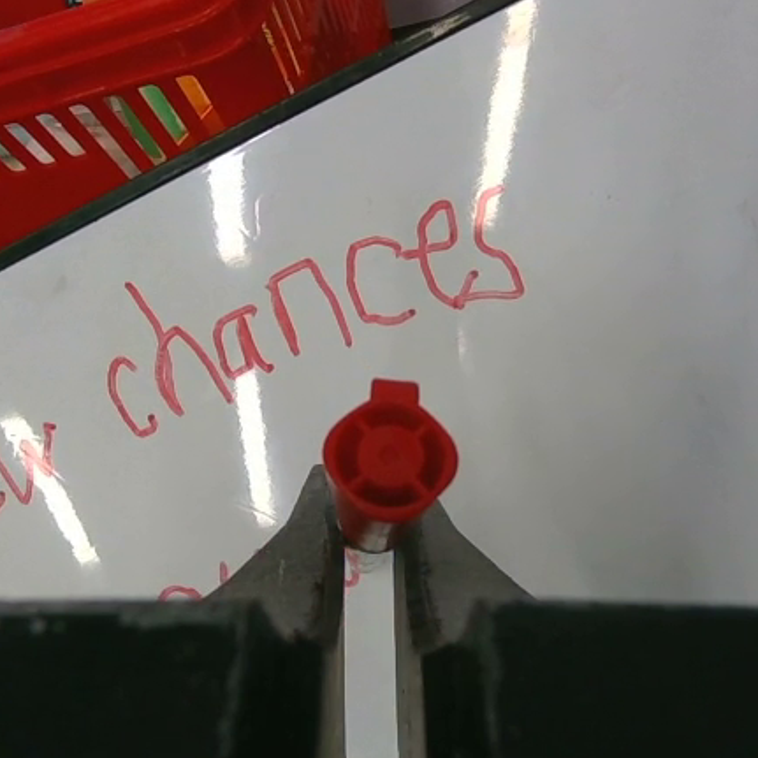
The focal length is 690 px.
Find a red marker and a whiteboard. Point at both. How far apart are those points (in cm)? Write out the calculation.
Red marker: at (387, 454), depth: about 7.6 cm
Whiteboard: at (662, 377), depth: about 20.8 cm
Difference across the image: about 8.4 cm
Depth difference = 20.8 - 7.6 = 13.2 cm
Total distance = sqrt(difference across the image^2 + depth difference^2) = sqrt(8.4^2 + 13.2^2) = 15.6 cm
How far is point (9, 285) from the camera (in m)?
0.213
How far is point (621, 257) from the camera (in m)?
0.204
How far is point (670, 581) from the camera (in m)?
0.215
